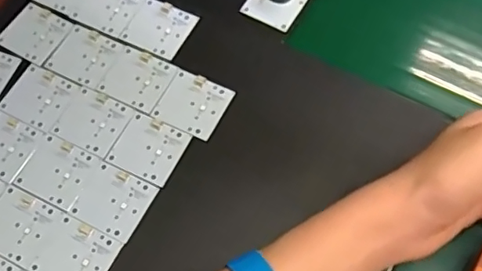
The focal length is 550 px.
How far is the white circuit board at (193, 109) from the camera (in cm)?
39.0
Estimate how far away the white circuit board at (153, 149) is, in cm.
37.8
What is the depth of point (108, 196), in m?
0.362
